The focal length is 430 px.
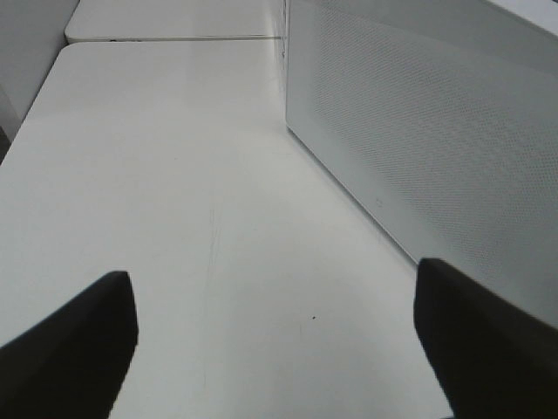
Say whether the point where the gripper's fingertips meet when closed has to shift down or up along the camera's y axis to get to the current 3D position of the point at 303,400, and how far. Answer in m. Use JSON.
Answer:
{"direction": "down", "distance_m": 0.133}

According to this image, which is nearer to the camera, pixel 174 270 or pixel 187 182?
pixel 174 270

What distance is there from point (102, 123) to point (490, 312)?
1.837ft

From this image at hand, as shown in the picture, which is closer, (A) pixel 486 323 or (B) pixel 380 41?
(A) pixel 486 323

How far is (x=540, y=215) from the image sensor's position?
27.2 centimetres

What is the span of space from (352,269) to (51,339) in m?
0.358

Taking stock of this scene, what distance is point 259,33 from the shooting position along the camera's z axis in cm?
71.2

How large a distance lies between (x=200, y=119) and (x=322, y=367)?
350 millimetres

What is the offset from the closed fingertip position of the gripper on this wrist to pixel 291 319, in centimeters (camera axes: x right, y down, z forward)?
(1.3, 8.4, 26.4)

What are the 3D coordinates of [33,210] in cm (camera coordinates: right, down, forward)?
(-26.2, 2.2, 46.7)

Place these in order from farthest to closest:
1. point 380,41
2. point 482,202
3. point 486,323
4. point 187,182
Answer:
point 187,182 → point 380,41 → point 482,202 → point 486,323

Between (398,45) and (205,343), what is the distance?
0.947ft

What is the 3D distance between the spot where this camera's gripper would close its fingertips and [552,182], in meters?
0.216

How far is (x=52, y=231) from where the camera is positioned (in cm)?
44.9

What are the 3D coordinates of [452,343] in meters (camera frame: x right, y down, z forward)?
(0.041, 0.035, 0.101)

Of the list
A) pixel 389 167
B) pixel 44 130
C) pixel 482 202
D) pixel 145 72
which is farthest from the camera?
pixel 145 72

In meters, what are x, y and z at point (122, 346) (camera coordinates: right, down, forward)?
(-0.039, 0.040, 0.110)

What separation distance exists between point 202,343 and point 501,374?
323 millimetres

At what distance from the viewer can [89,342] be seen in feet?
0.309

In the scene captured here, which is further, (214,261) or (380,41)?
(214,261)

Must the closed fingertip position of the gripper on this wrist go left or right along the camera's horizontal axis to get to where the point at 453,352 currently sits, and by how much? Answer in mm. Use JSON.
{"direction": "right", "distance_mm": 41}

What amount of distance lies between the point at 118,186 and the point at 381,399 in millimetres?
347

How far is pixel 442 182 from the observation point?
34.1cm

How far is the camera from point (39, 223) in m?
0.456

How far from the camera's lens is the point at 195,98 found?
23.62 inches

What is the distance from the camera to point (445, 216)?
35.2 cm

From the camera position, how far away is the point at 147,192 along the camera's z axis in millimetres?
485
